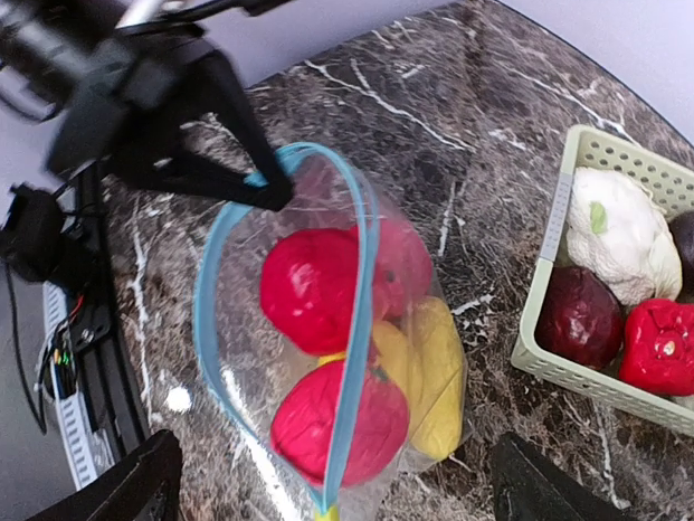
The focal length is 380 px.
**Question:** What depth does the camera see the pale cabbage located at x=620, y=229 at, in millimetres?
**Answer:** About 231 millimetres.

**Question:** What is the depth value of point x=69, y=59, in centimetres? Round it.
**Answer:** Roughly 11 centimetres.

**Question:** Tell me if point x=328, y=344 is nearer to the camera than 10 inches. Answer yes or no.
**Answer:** yes

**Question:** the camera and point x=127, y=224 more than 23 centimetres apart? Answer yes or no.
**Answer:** yes

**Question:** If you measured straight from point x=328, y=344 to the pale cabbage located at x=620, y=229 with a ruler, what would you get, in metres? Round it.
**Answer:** I get 0.22 metres.

